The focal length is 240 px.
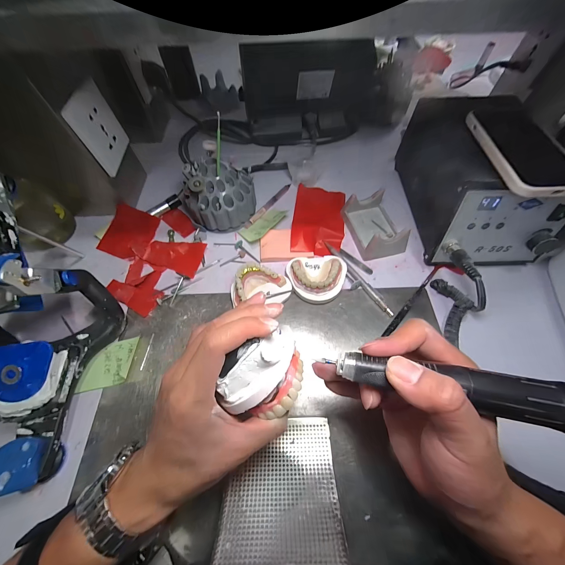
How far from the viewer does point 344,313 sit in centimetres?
30.9

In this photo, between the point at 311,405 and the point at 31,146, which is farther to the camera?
the point at 31,146

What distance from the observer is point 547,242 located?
28.5 cm

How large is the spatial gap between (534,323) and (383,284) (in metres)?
0.19

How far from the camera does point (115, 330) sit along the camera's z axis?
29.5 centimetres

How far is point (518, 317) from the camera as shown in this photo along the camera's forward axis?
0.32 meters

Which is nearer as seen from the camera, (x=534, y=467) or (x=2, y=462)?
(x=2, y=462)

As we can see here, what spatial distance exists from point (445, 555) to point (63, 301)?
491 mm

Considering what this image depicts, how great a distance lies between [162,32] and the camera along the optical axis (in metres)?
0.49

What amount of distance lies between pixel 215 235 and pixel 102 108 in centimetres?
22.0

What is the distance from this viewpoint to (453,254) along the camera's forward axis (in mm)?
291

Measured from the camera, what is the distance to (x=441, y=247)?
313 millimetres

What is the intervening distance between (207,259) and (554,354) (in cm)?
45.4

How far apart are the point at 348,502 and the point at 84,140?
0.49m

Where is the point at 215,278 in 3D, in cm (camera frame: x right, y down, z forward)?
(-9.4, -0.6, 33.9)

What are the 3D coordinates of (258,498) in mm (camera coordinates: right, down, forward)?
(-20, 187, 209)

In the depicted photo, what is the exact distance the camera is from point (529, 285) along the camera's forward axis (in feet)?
1.05

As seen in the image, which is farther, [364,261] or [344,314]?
[364,261]

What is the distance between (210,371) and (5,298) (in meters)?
0.21

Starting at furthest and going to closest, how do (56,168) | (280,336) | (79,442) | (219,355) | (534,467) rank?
(56,168)
(534,467)
(79,442)
(280,336)
(219,355)

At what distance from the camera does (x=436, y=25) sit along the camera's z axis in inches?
27.09

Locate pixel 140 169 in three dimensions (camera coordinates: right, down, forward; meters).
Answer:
(-0.246, -0.197, 0.421)

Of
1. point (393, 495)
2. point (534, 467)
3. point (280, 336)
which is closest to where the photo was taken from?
point (280, 336)
